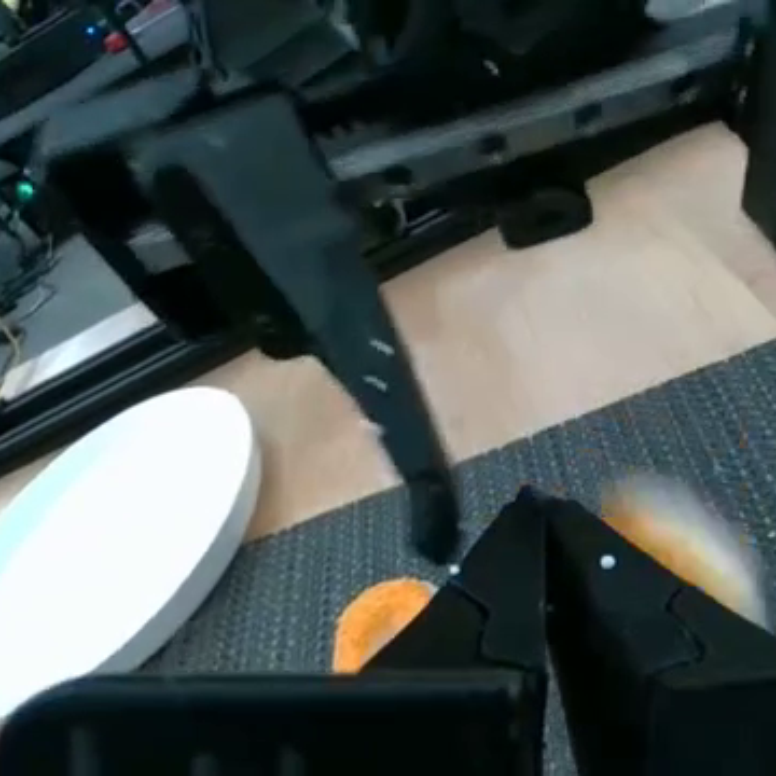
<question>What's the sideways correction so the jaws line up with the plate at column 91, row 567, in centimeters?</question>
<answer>Roughly 20.7 centimeters to the left for the plate at column 91, row 567.</answer>
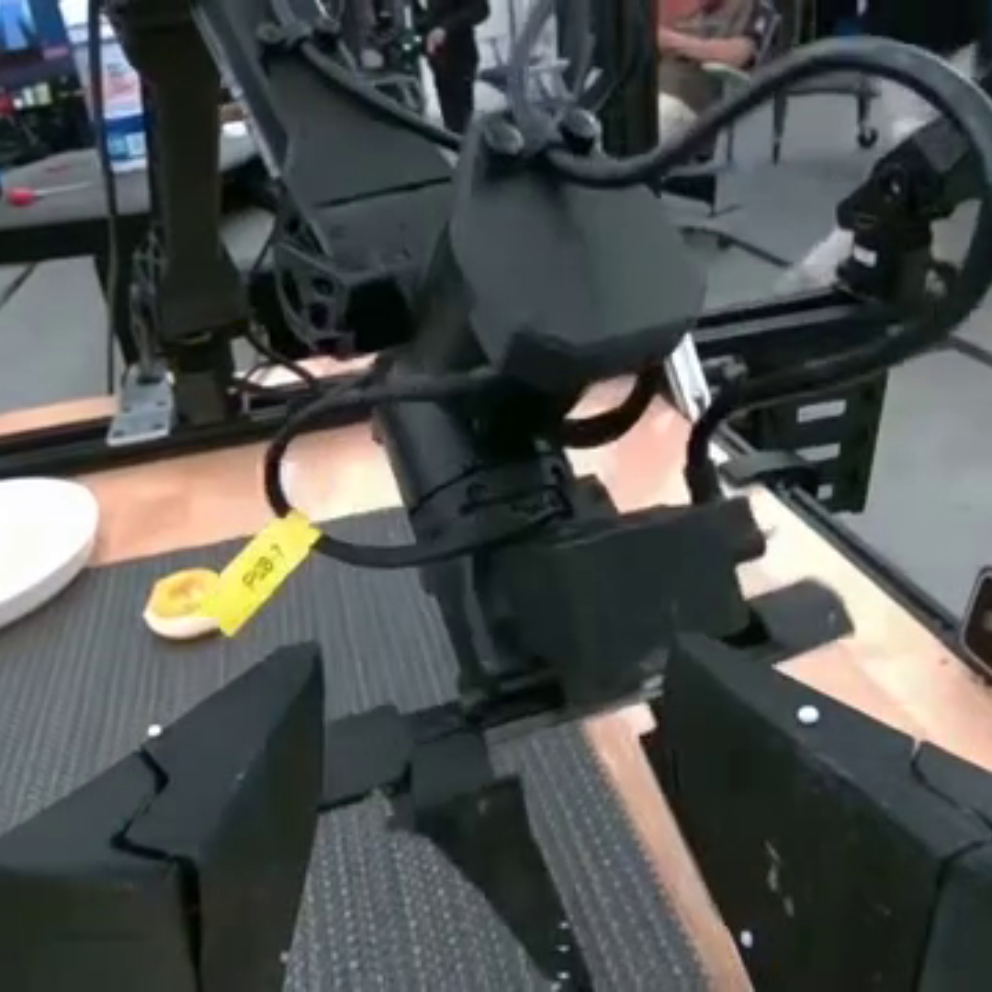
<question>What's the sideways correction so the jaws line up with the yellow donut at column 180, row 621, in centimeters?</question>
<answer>Roughly 13.6 centimeters to the left for the yellow donut at column 180, row 621.</answer>
